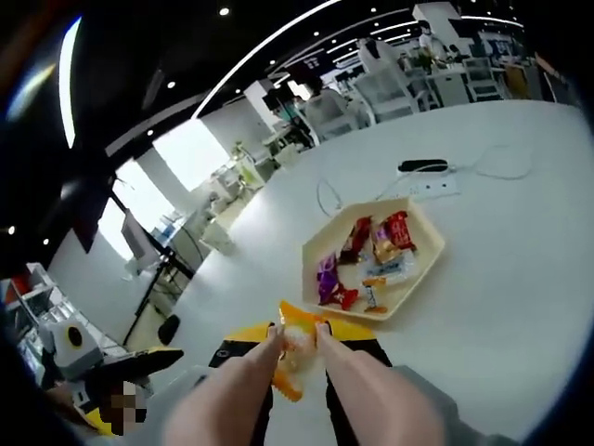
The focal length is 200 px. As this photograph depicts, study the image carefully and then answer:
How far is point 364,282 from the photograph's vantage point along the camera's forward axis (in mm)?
214

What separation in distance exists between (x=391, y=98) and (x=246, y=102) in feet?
19.395

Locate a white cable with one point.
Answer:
(504, 177)

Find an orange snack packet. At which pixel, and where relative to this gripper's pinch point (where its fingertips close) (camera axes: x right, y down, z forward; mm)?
(295, 351), offset (-15, 20, -22)

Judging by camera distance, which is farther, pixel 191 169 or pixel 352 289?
pixel 191 169

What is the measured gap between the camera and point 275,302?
319mm

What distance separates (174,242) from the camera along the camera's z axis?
6.055 ft

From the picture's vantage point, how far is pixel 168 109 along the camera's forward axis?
295.4 cm

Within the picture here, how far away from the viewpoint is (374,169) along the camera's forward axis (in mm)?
466

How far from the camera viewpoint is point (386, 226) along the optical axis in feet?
0.914

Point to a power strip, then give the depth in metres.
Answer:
[422, 167], 0.335 metres

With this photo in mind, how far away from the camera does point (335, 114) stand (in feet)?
5.643

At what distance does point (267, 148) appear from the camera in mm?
3442

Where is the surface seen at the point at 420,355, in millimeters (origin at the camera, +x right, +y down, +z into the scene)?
(122, 128, 142)

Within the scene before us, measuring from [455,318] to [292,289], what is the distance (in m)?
0.250

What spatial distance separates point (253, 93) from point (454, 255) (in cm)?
674.3

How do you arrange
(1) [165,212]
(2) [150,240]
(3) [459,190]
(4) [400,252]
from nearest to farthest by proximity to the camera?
1. (4) [400,252]
2. (3) [459,190]
3. (2) [150,240]
4. (1) [165,212]

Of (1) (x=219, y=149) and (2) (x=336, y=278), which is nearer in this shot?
(2) (x=336, y=278)

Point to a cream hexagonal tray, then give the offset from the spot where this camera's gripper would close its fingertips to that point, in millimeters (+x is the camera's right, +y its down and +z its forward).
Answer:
(312, 253), offset (8, -17, 199)

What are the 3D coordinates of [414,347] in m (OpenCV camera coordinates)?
(0.119, 0.122, 0.154)

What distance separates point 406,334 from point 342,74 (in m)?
7.250
